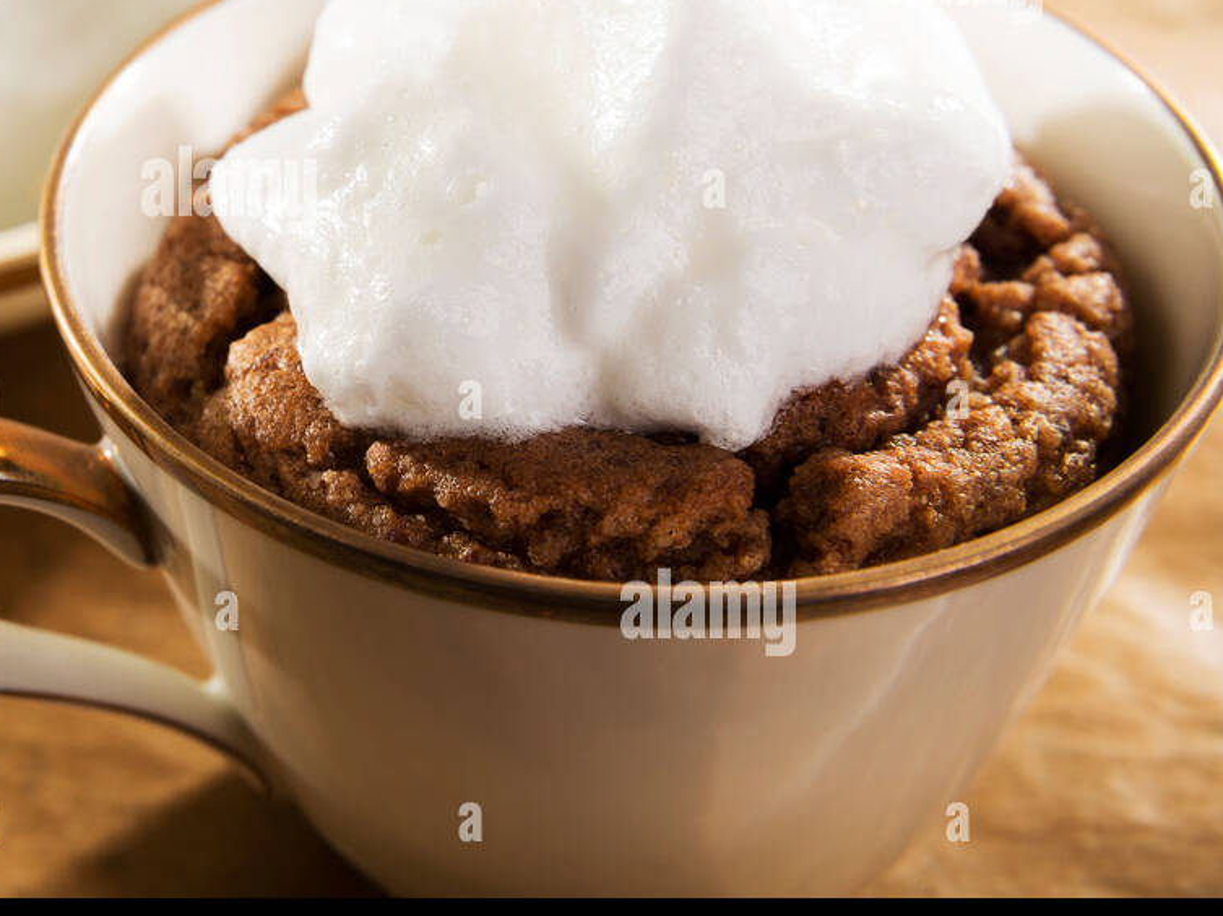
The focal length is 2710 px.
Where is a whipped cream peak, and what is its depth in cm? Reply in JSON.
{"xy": [617, 163], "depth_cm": 21.4}
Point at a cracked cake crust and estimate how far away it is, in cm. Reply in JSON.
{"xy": [679, 494], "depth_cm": 21.0}
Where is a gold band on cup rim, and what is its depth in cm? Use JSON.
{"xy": [606, 598], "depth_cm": 19.7}
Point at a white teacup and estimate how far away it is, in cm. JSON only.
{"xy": [540, 656], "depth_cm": 20.5}
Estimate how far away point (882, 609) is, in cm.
19.9
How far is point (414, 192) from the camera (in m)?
0.217
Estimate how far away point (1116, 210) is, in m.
0.240
